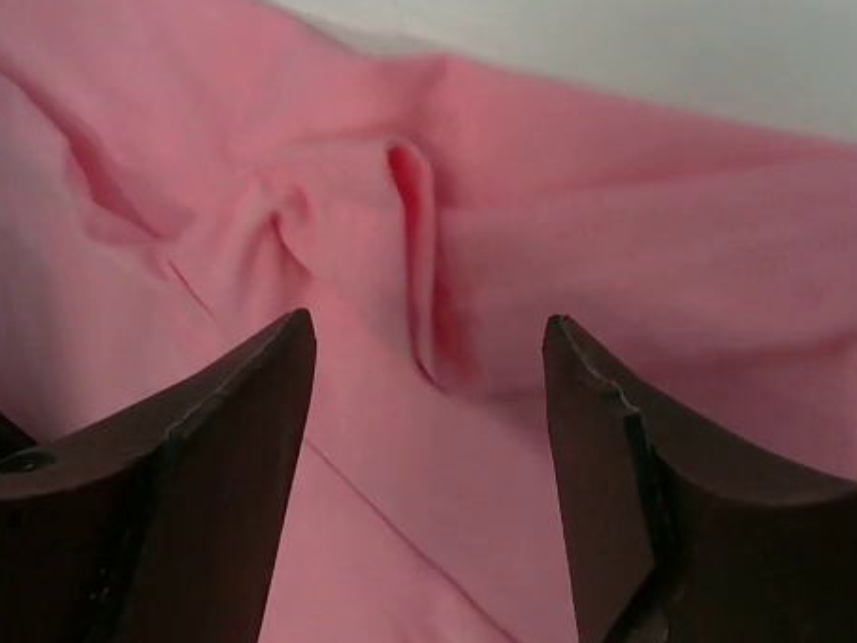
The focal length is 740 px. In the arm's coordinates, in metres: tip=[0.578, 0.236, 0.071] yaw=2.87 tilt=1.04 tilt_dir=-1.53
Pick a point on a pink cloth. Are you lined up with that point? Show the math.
Pink cloth: pixel (121, 163)
Where the gripper would land, going straight down: (495, 327)
Error right in the image ~ -0.139 m
Error up in the image ~ 0.052 m
Image right, in the arm's axes = (cos(yaw), sin(yaw)) = (cos(2.87), sin(2.87)) = (-0.963, 0.268)
Image up, in the arm's axes = (-sin(yaw), cos(yaw)) = (-0.268, -0.963)
Move = error right * image right + error up * image up = -0.139 * (-0.963, 0.268) + 0.052 * (-0.268, -0.963) = (0.120, -0.087) m
Goal = tip + move = (0.578, 0.236) + (0.120, -0.087) = (0.698, 0.149) m
Distance to move = sqrt(0.120**2 + (-0.087)**2) = 0.148 m
Lined up (within 0.02 m)? 0.148 >= 0.02, so no
